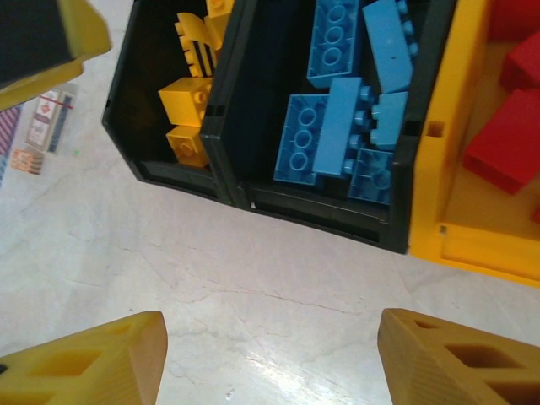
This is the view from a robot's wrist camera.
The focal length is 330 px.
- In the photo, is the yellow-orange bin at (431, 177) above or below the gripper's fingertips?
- In the photo, the yellow-orange bin at (431, 177) is above the gripper's fingertips.
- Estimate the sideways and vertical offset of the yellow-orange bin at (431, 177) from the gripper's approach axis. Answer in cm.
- Shift 6.7 centimetres to the right and 2.1 centimetres up.
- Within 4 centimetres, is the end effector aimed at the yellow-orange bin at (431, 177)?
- No
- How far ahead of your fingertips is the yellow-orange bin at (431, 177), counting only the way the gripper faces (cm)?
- Close to 6.1 centimetres.
